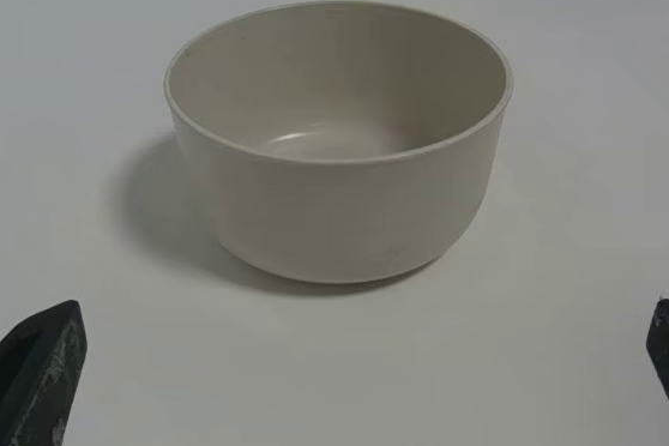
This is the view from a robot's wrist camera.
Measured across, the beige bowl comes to 9.7 cm.
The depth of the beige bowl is 31.2 cm.
